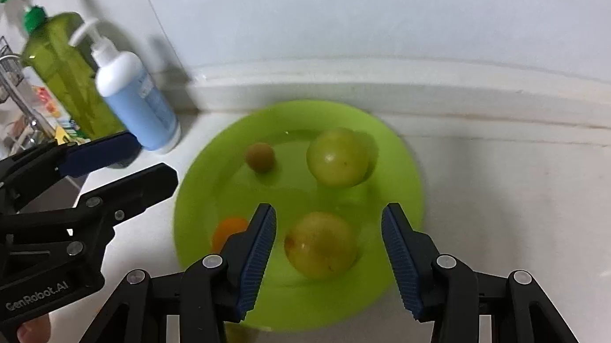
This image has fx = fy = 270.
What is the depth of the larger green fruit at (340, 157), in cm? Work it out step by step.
True size ≈ 4.7 cm
Edge pixels: (336, 188), (344, 128)
Apparent size = √((344 − 336)² + (188 − 128)²) = 61 px
Depth = focal length × true size / apparent size = 270 × 4.7 / 61 = 20.8 cm
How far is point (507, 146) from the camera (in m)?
0.24
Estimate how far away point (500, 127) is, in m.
0.25
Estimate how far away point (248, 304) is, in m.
0.07
